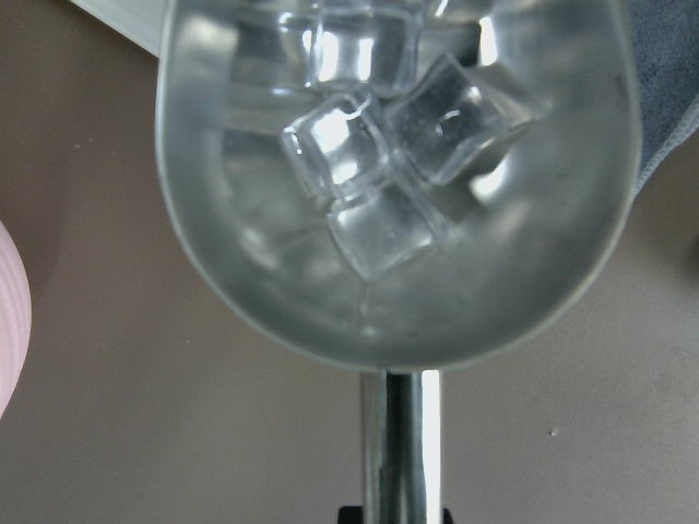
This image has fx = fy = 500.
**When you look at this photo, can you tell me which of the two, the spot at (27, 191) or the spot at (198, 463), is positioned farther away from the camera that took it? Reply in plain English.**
The spot at (198, 463), by depth.

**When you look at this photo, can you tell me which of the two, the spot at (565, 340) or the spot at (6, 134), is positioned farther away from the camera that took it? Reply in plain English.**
The spot at (565, 340), by depth.

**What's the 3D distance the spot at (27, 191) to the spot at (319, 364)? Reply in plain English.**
roughly 20.0 cm

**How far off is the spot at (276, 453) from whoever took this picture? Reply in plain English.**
That's 35.8 cm.

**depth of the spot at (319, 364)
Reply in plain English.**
Roughly 33.5 cm from the viewpoint.

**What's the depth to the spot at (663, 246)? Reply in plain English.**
The camera is 32.1 cm from the spot at (663, 246).

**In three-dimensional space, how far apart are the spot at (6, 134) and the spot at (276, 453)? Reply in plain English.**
They're about 25.9 cm apart.

